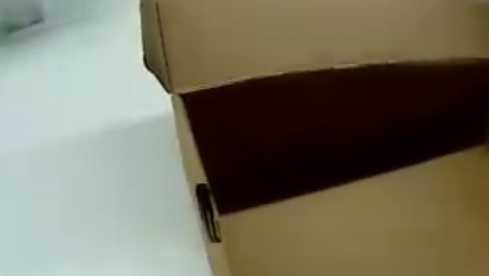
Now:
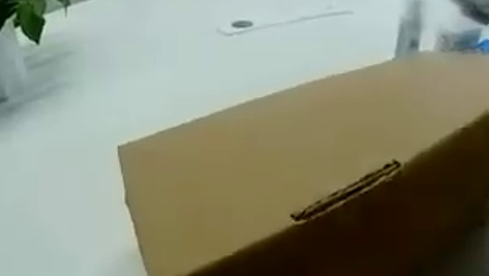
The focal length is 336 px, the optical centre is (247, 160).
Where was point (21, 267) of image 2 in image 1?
[32, 208]
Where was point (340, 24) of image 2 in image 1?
hidden
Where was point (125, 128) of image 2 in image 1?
hidden
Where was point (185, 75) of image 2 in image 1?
hidden
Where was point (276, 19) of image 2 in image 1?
out of view
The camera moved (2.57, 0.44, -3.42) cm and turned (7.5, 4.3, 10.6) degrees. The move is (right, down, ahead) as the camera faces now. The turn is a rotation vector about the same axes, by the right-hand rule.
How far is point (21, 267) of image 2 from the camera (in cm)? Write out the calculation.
In image 1: (32, 208)
Lens distortion: too large to triangulate
Estimated depth ≈ 24.0 cm
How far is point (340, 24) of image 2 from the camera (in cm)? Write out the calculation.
In image 1: hidden, so can't triangulate
Estimated depth ≈ 58.9 cm
